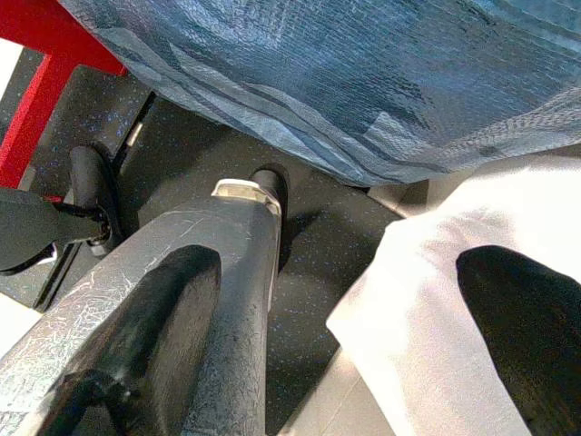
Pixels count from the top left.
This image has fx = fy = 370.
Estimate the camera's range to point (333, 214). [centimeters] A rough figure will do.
Approx. 59 centimeters.
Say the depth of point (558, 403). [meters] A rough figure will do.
Approx. 0.07 meters.
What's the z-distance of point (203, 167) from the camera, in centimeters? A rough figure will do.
Approx. 58 centimeters.
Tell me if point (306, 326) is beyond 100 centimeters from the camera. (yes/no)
No.
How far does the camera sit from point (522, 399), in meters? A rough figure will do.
Approx. 0.08 meters.
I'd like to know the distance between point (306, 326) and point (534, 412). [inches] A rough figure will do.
Approx. 23 inches.
